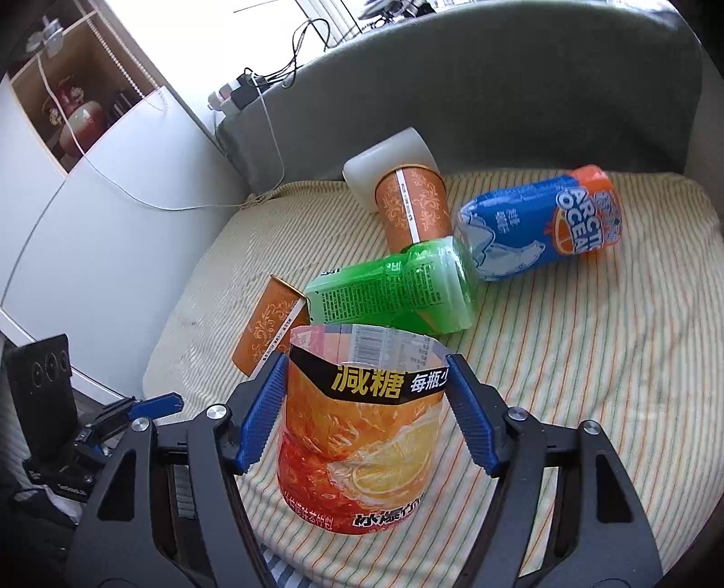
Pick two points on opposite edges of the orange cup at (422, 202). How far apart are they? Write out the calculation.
Real size: about 6.1 cm
Edges: (380, 214), (446, 196)
Size in pixels = sqrt((446 - 380)^2 + (214 - 196)^2) = 68 px
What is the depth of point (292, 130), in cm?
40.2
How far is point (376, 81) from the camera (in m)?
0.282
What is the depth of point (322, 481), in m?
0.091
